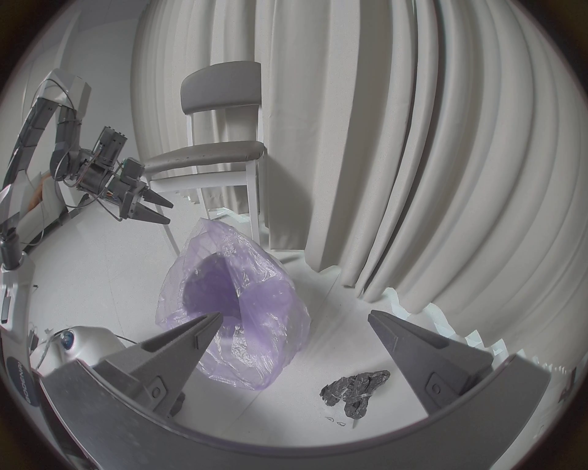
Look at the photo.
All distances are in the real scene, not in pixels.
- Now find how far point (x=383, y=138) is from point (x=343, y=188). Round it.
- Roughly 0.16 meters.
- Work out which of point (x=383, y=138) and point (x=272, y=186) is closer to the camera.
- Point (x=383, y=138) is nearer.
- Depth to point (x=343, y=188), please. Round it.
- Point (x=343, y=188) sits about 0.41 meters away.
